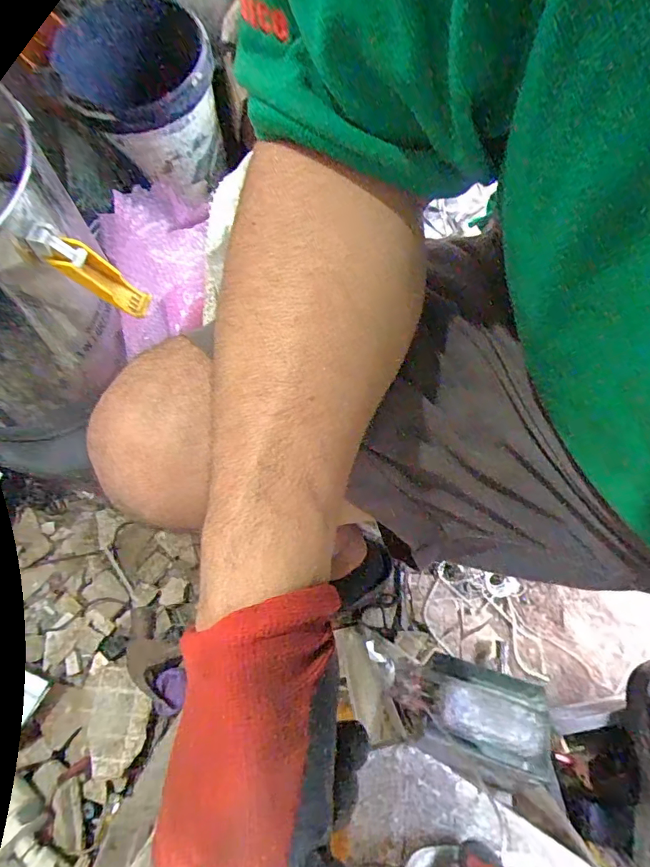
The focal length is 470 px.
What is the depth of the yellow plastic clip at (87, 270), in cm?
46.4
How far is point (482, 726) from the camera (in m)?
0.394
